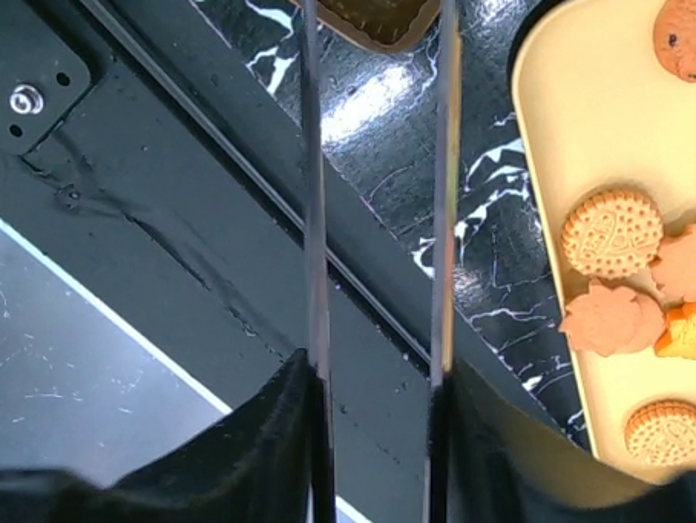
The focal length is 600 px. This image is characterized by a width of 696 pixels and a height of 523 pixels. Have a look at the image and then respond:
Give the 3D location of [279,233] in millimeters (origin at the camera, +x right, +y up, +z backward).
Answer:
(-36, 14, -322)

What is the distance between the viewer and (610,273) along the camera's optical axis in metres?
0.294

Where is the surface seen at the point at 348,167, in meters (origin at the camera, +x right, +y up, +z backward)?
(0.001, 0.046, -0.298)

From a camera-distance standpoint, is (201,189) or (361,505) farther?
(361,505)

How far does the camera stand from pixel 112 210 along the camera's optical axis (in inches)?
12.70

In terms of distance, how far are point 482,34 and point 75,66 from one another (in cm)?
18.2

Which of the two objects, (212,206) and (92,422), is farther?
(92,422)

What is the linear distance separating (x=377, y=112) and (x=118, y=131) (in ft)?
0.418

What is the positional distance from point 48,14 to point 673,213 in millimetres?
304

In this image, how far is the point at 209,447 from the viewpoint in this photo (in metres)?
0.086

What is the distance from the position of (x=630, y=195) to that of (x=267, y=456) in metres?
0.246

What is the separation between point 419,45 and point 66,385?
30.8cm

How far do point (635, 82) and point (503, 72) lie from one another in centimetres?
5.7

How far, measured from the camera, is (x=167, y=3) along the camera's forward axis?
283mm

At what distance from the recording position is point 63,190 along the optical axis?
31.8cm

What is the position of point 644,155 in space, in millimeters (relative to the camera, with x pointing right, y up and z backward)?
(138, 49, -272)

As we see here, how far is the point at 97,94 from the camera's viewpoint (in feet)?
0.963

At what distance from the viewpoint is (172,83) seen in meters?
0.300

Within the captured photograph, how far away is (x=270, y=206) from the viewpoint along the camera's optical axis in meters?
0.320

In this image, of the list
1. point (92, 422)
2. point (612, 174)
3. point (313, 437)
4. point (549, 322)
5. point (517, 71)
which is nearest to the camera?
point (313, 437)

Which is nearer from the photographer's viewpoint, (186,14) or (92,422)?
(186,14)

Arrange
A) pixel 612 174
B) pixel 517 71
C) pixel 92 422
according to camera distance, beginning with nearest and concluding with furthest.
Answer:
pixel 517 71 < pixel 612 174 < pixel 92 422

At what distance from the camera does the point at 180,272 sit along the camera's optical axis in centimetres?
33.9
